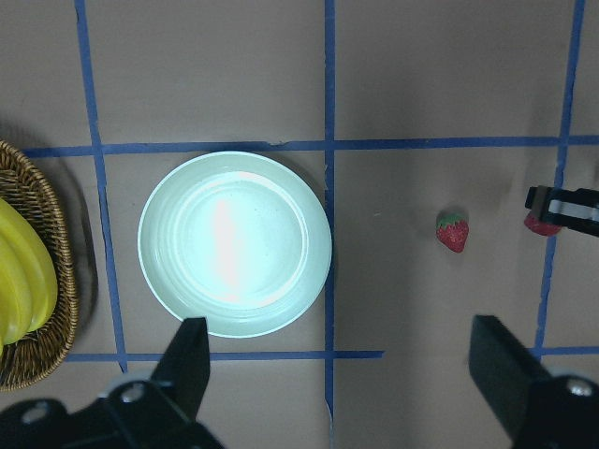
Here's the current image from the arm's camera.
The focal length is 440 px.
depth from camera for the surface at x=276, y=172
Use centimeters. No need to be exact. Approximately 44 cm.
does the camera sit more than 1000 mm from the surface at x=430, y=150 Nope.
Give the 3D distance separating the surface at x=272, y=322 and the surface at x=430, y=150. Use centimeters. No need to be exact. Approximately 25 cm.
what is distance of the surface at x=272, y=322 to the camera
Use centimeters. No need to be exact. Approximately 48 cm.
